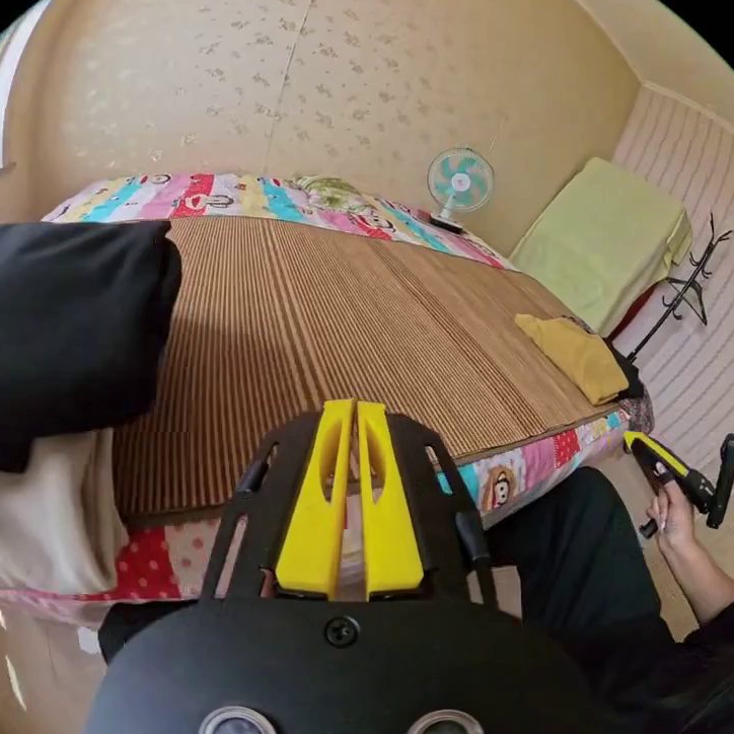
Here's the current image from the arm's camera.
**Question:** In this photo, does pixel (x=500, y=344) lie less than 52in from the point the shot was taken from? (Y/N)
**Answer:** Y

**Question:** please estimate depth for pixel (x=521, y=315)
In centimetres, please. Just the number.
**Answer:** 81.5

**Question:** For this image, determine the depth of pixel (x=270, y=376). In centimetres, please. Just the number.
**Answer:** 35.0

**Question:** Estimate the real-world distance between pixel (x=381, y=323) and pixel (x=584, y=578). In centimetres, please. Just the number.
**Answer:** 57.4

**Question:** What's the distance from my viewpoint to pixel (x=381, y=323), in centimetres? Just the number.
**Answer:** 54.9

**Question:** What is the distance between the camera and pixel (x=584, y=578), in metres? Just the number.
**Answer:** 0.287

